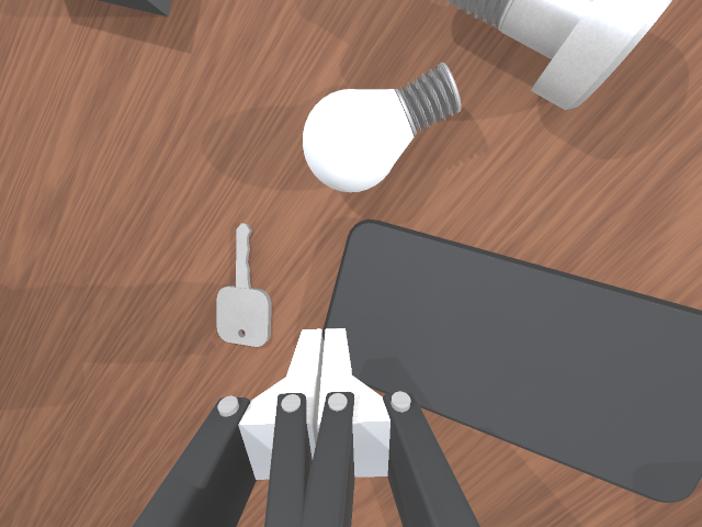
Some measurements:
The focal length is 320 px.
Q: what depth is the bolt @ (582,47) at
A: 8.2 centimeters
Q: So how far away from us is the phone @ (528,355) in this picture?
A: 11.7 centimeters
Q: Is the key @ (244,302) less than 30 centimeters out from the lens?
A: yes
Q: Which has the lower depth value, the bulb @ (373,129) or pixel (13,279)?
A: the bulb @ (373,129)
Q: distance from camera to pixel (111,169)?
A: 16.6 centimeters
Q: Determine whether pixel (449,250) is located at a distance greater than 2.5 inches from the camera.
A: yes
